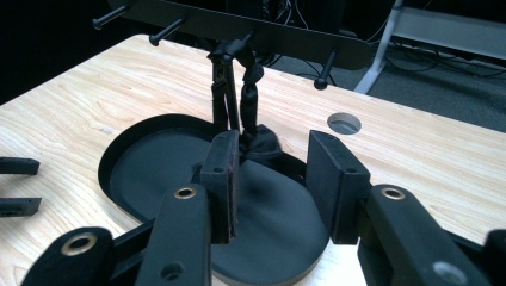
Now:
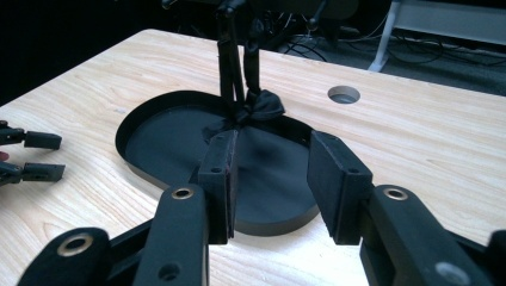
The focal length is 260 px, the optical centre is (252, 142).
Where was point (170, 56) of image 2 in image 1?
[162, 68]
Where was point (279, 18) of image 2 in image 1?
[277, 18]
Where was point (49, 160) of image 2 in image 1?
[25, 187]
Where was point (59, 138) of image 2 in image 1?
[36, 164]
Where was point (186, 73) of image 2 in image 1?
[179, 89]
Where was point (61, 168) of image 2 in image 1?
[37, 201]
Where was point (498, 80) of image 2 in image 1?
[491, 92]
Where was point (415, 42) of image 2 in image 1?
[413, 49]
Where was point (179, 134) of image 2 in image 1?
[169, 162]
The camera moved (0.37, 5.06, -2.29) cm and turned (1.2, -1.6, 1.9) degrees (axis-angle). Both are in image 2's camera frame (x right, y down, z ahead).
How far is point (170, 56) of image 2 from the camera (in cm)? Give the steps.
In image 1: (162, 68)
Lens distortion: small
Corrected for the turn = (162, 68) rotated by (-1.2, 1.6, -1.9) degrees = (168, 77)
Parallax in y = 77 - 56 = 21 px
Pixels from centre = 77 - 142 = -65 px
Depth = (focal length × move down - pixels from centre × move ahead) / parallax = (260 × 5.06 - (-65) × (-2.29)) / 21 = (1315.6 - 148.85) / 21 = 1166.75 / 21 = 55.6 cm
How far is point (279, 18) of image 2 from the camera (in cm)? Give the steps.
In image 1: (277, 18)
Lens distortion: small
Corrected for the turn = (277, 18) rotated by (-1.2, 1.6, -1.9) degrees = (280, 23)
Parallax in y = 23 - 18 = 5 px, too small to triangulate
Depth by eye ≈ 179.5 cm
